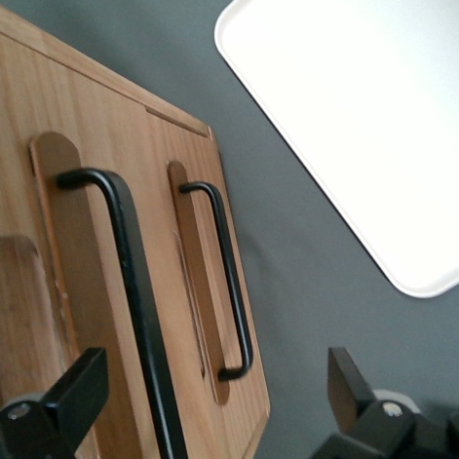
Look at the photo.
How far forward along the gripper's pointing direction does the black handle near (227, 373) sit relative to the gripper's fingertips?
Answer:
15.0 cm in the pointing direction.
Sideways and up-down adjustment to point the claw at the black handle near (227, 373)?
Answer:
The offset is 0.1 cm to the right and 9.1 cm down.
